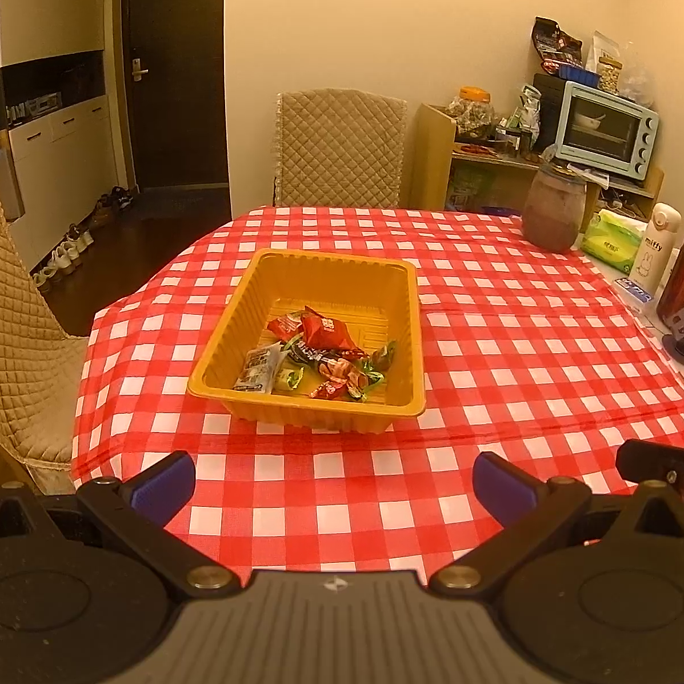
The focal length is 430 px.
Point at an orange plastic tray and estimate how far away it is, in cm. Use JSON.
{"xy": [372, 295], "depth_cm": 57.8}
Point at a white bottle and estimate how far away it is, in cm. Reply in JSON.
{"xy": [658, 238], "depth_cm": 60.8}
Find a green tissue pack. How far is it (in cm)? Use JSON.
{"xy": [614, 236], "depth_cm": 75.1}
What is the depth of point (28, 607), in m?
0.04
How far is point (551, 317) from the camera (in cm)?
59.8
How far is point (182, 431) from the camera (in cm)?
41.2
